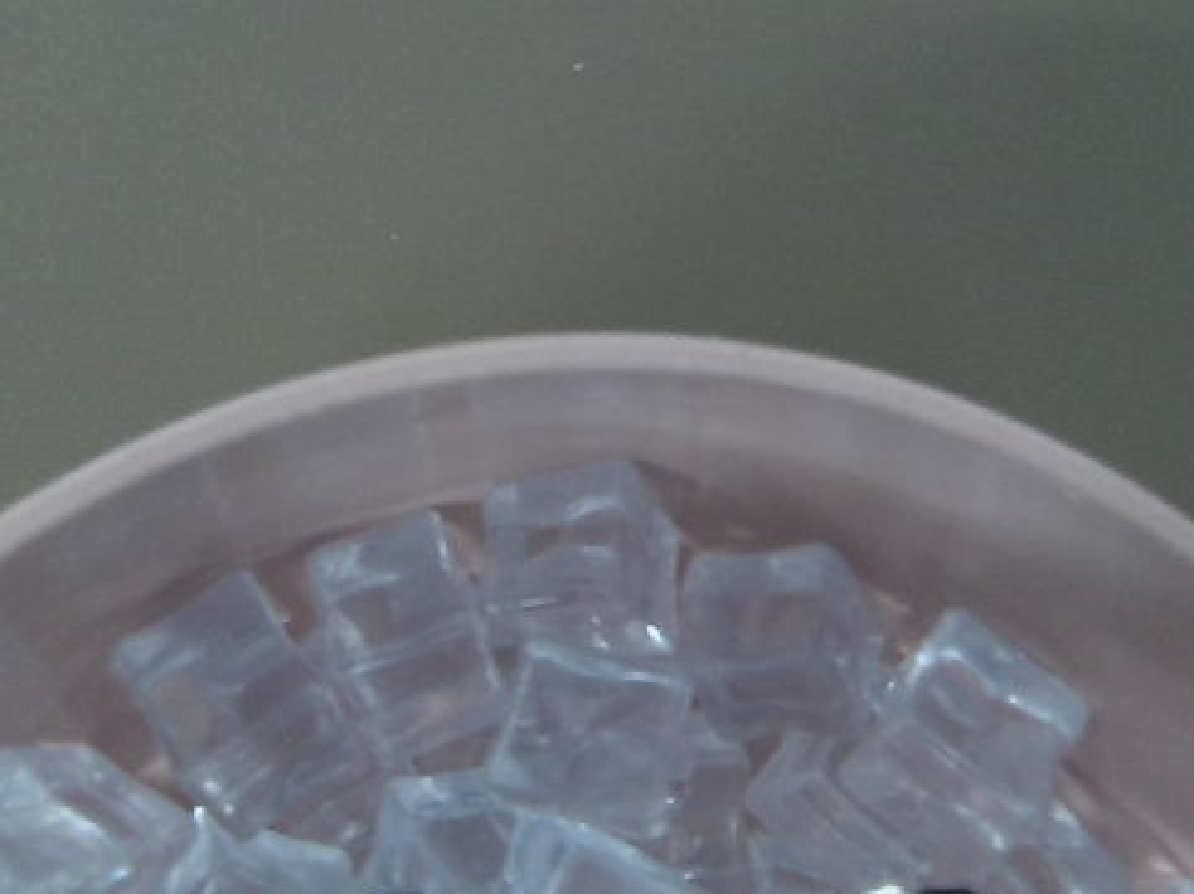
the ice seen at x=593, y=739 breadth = 24 mm
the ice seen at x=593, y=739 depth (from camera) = 154 mm
